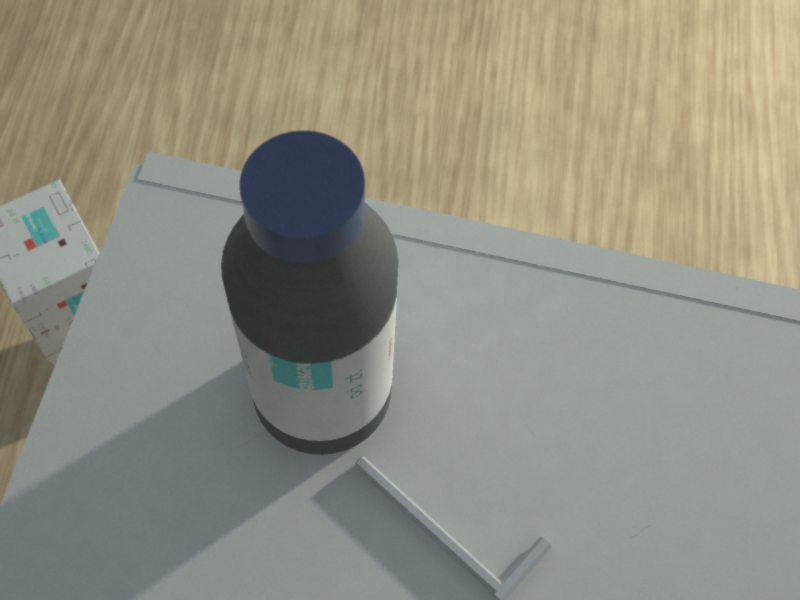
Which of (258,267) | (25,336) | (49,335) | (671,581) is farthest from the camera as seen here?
(25,336)

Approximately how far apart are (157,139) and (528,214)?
35.0 cm

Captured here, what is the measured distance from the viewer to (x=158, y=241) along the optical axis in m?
0.414

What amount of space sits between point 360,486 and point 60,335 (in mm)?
485

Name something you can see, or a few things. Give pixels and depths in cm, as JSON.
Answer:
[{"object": "bottle", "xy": [312, 293], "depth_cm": 28.3}]

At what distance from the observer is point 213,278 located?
408mm

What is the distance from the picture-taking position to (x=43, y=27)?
1095mm

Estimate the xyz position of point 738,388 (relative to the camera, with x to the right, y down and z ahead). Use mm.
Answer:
(119, 31, 395)

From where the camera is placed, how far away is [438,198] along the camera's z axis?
102.3 centimetres

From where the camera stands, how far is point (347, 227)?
0.267 metres

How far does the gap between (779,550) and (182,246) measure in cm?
23.3

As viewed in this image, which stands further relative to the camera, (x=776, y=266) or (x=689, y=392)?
(x=776, y=266)

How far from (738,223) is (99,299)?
74.8 centimetres

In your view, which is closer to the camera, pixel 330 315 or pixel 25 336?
pixel 330 315

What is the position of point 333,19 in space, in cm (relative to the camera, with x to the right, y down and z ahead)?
(-6.6, -27.7, 110.9)

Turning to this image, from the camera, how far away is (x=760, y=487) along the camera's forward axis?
379mm

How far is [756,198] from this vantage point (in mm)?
1033

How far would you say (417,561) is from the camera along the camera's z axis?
0.365 m
